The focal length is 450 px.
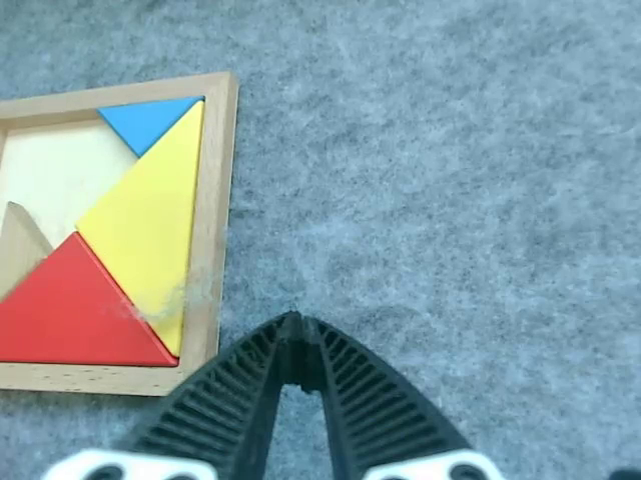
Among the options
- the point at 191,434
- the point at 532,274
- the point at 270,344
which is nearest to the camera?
the point at 191,434

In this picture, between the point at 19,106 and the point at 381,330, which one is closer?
the point at 381,330

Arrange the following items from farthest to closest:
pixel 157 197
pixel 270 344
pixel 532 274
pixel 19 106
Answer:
pixel 19 106
pixel 157 197
pixel 532 274
pixel 270 344

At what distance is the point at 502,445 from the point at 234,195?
12.2 cm

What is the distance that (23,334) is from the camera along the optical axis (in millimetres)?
164

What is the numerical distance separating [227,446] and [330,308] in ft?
0.250

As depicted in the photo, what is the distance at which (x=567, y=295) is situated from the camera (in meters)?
0.138

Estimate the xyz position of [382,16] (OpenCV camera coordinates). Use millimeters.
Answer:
(19, -89, 180)

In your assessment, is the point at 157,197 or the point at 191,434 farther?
the point at 157,197

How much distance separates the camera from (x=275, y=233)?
6.44 inches

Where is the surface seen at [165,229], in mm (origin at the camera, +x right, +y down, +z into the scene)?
(-60, -4, 162)

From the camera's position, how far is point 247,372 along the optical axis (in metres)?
0.103

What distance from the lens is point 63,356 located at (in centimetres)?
15.8

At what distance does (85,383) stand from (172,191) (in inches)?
2.85

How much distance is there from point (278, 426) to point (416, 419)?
0.073m

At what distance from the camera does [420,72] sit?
6.66 inches

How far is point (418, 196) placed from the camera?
0.512 feet

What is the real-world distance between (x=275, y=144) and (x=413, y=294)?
77mm

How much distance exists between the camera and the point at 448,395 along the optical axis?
0.451 ft

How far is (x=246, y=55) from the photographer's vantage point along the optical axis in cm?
18.8

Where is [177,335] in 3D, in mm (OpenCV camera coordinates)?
(-53, 32, 152)

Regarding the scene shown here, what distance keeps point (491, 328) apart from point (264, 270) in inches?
3.06
